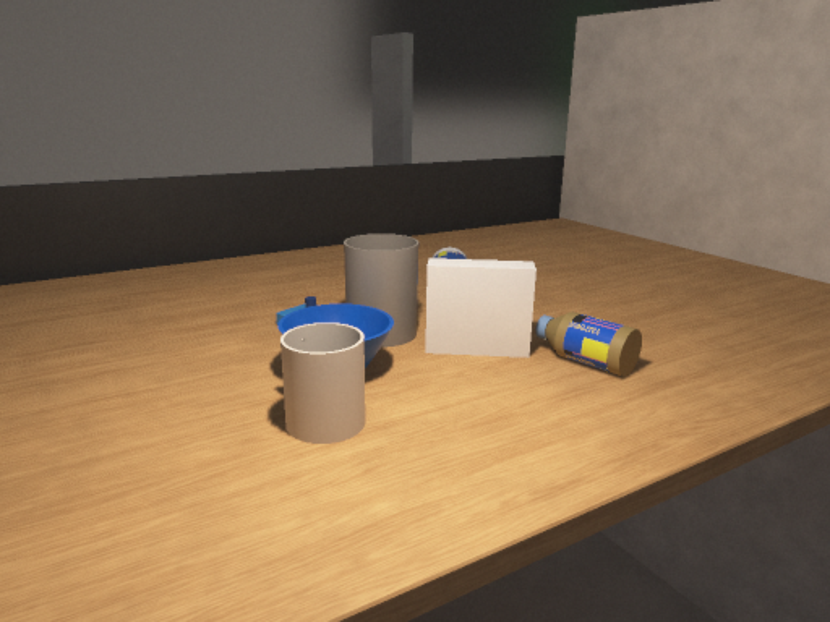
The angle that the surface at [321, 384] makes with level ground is 90°.
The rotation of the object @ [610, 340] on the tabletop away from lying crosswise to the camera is 44°.
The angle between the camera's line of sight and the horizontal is 20°.
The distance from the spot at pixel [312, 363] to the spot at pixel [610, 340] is 35.1 cm.
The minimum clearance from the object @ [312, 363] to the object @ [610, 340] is 26.2 cm.
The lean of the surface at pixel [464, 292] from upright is 0°.
